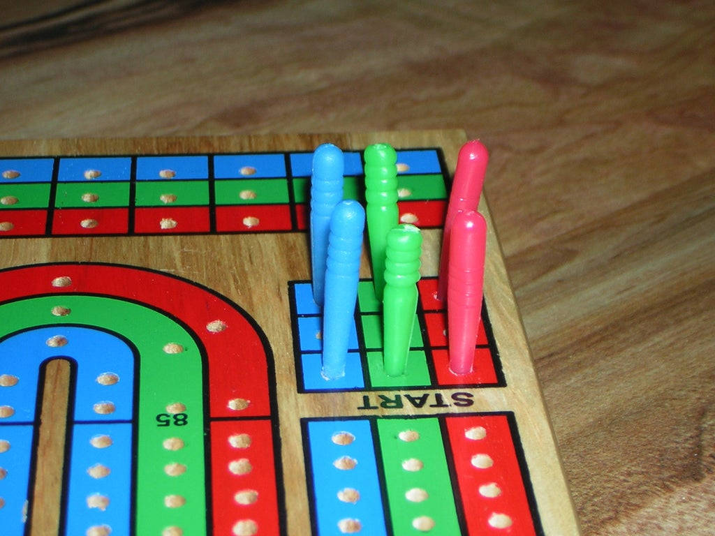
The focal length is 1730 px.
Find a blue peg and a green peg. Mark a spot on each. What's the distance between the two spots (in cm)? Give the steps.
Blue peg: at (341, 285), depth ≈ 25.7 cm
Green peg: at (380, 205), depth ≈ 27.4 cm
Gap in the image plane ≈ 1.4 cm
Depth gap = 27.4 - 25.7 = 1.7 cm
Total distance = sqrt(gap in the image plane^2 + depth gap^2) = sqrt(1.4^2 + 1.7^2) = 2.2 cm
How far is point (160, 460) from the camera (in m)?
0.254
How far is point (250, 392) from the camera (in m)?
0.265
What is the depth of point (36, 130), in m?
0.339
